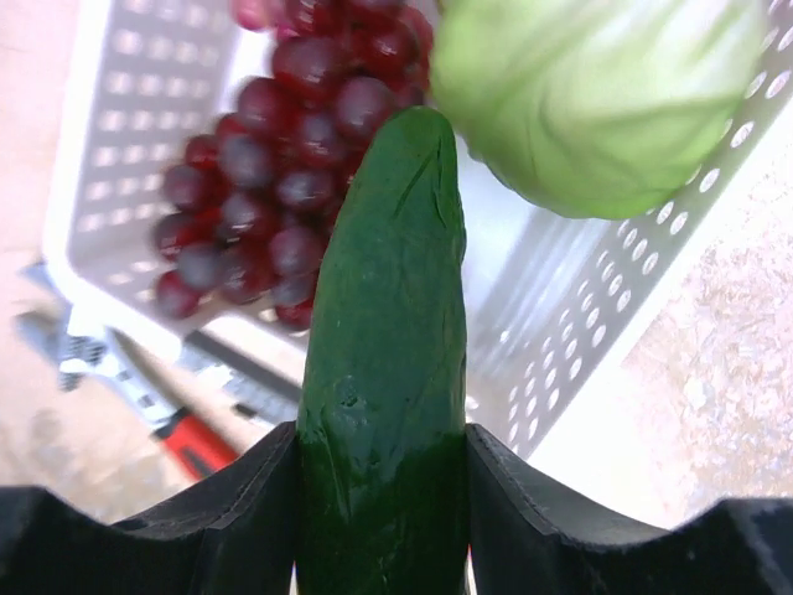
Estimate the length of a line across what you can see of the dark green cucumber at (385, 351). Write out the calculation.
Actual size ≈ 3.6 cm
Opposite edges: (309, 351), (465, 351)
Size in the image = 465 − 309 = 156 px
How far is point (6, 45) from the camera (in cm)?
28.3
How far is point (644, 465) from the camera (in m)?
0.274
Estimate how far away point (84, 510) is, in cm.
39.9
